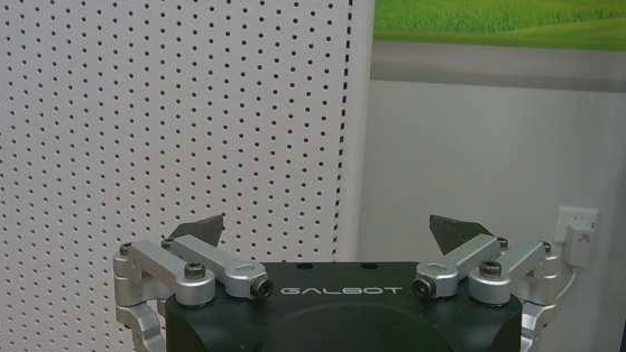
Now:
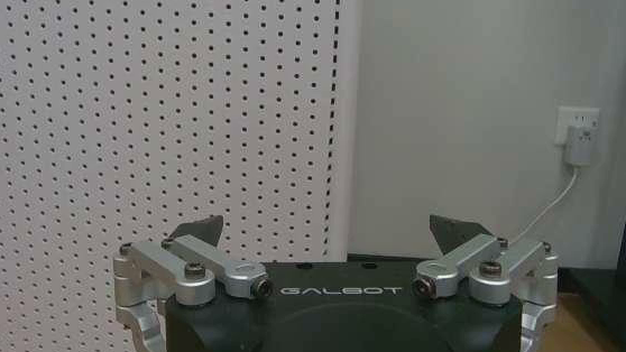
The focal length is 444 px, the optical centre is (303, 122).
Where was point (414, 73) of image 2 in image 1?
[417, 171]
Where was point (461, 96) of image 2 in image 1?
[463, 194]
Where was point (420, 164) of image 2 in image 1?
[422, 256]
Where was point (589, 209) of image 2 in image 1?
[589, 305]
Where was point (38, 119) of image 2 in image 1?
[65, 279]
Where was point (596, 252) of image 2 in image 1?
[597, 348]
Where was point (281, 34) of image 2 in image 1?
[283, 218]
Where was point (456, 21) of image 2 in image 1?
[458, 124]
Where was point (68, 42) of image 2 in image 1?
[94, 216]
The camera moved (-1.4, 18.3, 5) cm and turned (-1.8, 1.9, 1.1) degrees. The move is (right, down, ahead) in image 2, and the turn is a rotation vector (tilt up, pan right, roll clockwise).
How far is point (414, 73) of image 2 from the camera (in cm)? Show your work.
Same point in image 1: (417, 171)
Lens distortion: small
Without the rotation = (417, 171) rotated by (1.8, -1.9, -1.1) degrees = (402, 155)
Disparity in y = 155 - 73 = 82 px
Pixels from centre = 155 - 122 = 33 px
Depth = (focal length × move down - pixels from centre × move ahead) / disparity = (444 × 18.3 - 33 × 5) / 82 = (8125.2 - 165) / 82 = 7960.2 / 82 = 97.1 cm
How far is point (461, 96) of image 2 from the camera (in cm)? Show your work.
Same point in image 1: (463, 194)
Lens distortion: small
Without the rotation = (463, 194) rotated by (1.8, -1.9, -1.1) degrees = (447, 176)
Disparity in y = 176 - 96 = 80 px
Pixels from centre = 176 - 122 = 54 px
Depth = (focal length × move down - pixels from centre × move ahead) / disparity = (444 × 18.3 - 54 × 5) / 80 = (8125.2 - 270) / 80 = 7855.2 / 80 = 98.2 cm
